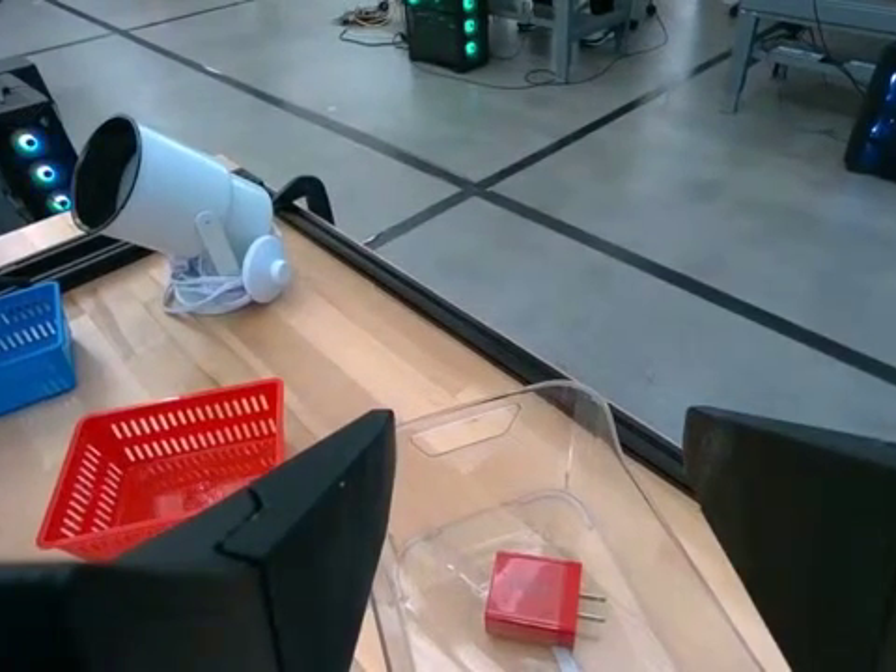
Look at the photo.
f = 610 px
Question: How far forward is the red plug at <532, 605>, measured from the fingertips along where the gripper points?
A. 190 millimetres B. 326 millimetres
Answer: A

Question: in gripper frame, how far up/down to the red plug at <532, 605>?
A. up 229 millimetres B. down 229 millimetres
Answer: B

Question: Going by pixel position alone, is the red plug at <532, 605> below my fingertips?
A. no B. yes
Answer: B

